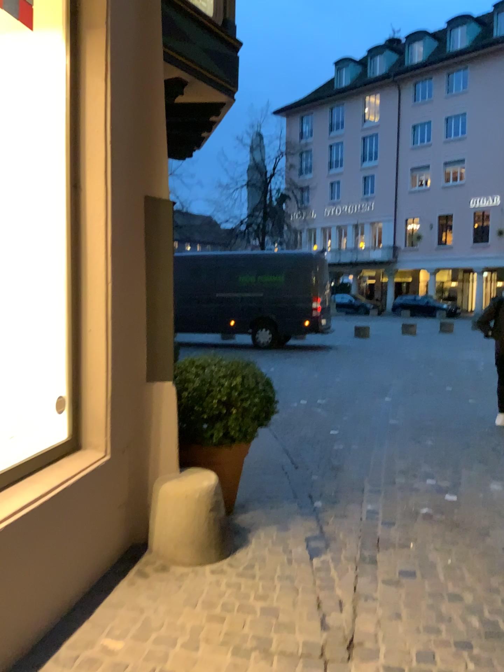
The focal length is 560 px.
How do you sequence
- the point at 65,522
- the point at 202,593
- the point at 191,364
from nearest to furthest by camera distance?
the point at 65,522 < the point at 202,593 < the point at 191,364

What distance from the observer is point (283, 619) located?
2.40 metres

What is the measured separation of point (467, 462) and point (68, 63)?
13.4 feet

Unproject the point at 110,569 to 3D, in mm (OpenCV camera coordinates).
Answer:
(-690, 1182, 2748)

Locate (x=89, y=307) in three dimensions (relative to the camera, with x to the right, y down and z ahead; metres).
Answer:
(-0.76, -0.10, 2.63)

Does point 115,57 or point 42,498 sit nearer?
point 42,498

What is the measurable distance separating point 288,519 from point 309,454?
1.39 meters

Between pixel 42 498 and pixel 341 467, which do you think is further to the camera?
pixel 341 467

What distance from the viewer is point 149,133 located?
2879mm

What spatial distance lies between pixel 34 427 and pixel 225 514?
3.74 ft

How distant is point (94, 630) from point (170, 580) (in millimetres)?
495

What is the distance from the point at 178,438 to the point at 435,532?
5.36ft

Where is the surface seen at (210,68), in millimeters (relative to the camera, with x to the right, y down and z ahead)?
(-320, -2038, 4387)

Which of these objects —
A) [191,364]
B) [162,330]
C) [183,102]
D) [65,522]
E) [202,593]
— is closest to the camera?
[65,522]

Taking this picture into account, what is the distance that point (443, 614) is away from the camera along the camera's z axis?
96.0 inches

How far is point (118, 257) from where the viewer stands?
274 centimetres

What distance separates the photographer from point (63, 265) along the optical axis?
8.51ft

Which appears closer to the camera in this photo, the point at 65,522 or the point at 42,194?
the point at 65,522

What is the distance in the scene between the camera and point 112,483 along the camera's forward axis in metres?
2.77

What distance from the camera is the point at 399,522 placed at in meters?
3.48

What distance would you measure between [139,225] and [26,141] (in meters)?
0.64

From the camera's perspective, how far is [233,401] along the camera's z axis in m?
3.39

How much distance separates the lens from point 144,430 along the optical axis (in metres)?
3.00
